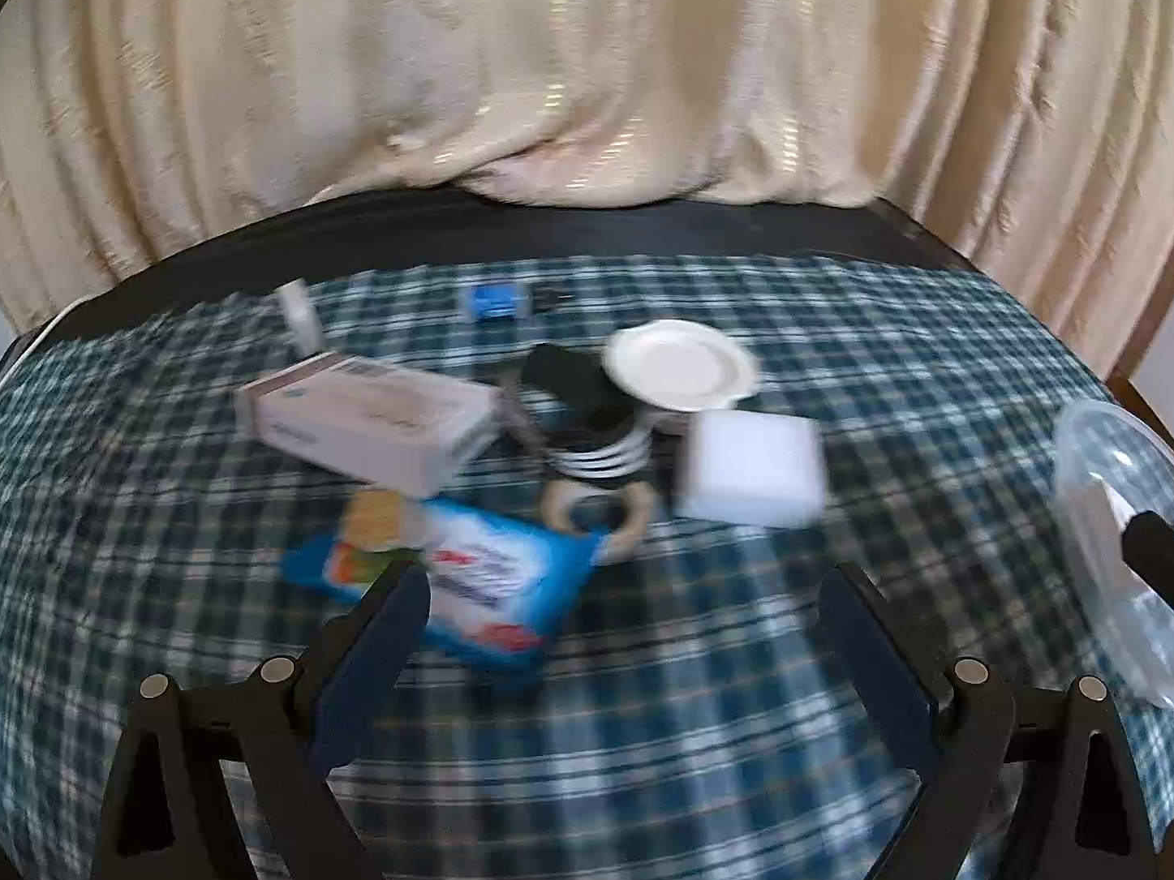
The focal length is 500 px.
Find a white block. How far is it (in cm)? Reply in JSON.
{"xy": [753, 467], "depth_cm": 17.3}
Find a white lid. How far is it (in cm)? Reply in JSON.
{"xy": [677, 365], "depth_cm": 21.9}
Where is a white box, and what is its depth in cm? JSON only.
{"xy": [379, 423], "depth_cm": 15.8}
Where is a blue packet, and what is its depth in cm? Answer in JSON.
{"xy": [505, 581], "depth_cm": 14.1}
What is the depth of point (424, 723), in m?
0.124
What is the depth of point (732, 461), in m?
0.174
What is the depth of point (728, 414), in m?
0.188
